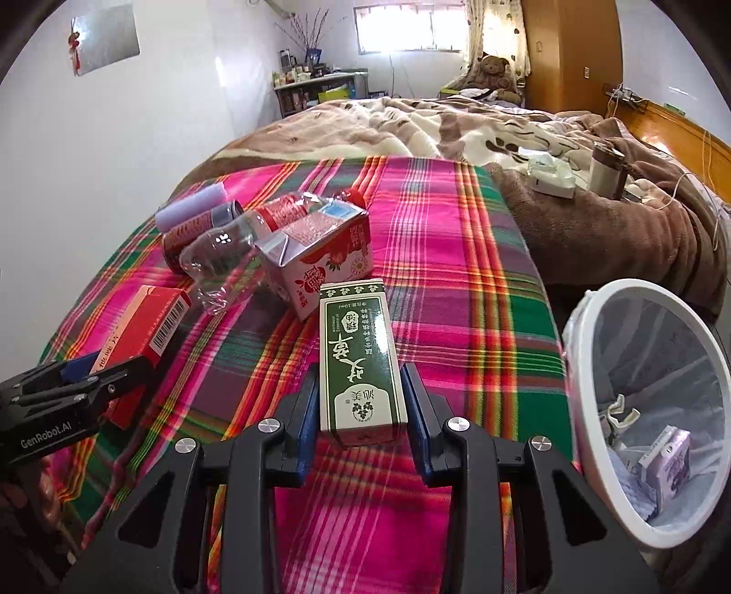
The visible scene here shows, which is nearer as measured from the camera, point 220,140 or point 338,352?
point 338,352

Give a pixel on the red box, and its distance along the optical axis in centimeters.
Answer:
(146,320), 15.6 centimeters

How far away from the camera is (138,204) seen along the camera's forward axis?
971mm

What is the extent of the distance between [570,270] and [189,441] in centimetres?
59.0

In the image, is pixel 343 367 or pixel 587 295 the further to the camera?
pixel 587 295

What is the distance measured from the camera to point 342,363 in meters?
0.103

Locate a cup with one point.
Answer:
(603,169)

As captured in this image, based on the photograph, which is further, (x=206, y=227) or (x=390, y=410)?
(x=206, y=227)

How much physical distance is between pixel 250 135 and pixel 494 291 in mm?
829

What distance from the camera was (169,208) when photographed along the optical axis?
1.025ft

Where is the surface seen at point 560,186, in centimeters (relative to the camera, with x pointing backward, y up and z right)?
(-39.9, 22.2, 38.4)

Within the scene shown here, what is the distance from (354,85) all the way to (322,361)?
7.815 feet

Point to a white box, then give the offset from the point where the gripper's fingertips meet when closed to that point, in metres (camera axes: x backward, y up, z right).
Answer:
[551, 178], offset (-0.273, 0.271, 0.363)

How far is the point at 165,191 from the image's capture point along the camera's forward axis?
1117 millimetres

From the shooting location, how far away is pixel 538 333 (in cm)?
15.7

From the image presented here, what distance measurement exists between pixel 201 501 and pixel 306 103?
2.595 metres

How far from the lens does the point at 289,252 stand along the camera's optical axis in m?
0.159

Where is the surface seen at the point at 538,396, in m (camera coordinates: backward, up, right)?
(-0.128, -0.052, 0.100)

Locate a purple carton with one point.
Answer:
(667, 462)

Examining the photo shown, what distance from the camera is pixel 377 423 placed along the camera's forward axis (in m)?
0.086

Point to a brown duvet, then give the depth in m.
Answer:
(594, 229), 0.380 m

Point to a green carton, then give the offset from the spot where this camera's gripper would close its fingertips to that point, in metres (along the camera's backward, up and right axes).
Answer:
[359,361], offset (0.027, 0.015, -0.001)

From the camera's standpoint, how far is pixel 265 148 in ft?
2.029
